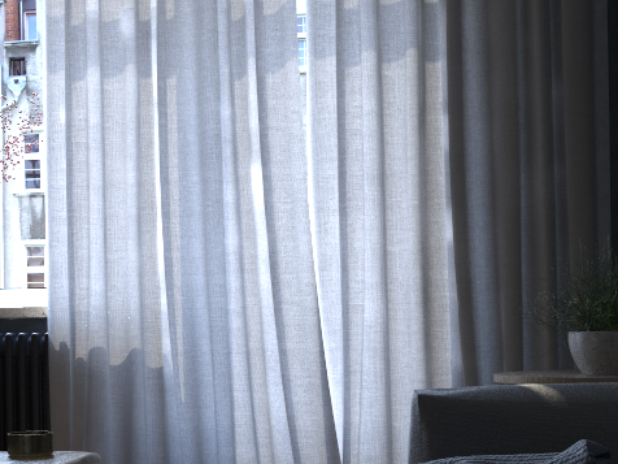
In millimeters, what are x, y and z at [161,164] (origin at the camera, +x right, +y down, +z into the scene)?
(-484, -222, 3777)

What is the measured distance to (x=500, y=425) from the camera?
2.52 metres

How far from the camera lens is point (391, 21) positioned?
3788 millimetres

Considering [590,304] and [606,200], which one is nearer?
[590,304]

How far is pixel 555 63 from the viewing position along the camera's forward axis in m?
3.81

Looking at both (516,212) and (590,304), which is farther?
(516,212)

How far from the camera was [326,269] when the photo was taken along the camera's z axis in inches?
148

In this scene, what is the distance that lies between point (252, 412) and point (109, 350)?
1.69 feet

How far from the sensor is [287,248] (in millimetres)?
3712

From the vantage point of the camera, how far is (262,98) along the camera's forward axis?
3767mm

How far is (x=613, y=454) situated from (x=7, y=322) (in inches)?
89.7

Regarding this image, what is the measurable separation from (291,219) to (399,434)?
0.77m

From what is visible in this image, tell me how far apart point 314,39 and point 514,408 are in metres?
1.69

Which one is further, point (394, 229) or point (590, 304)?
point (394, 229)

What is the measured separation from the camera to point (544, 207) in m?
3.69

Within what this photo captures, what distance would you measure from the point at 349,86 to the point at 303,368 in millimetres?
916

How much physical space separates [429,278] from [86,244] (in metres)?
1.12

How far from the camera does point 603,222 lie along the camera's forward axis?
3748 mm

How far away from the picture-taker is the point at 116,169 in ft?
12.5

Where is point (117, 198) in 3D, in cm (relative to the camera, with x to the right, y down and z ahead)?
(-63, -11, 379)

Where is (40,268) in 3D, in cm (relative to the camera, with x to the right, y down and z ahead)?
(-99, 13, 421)
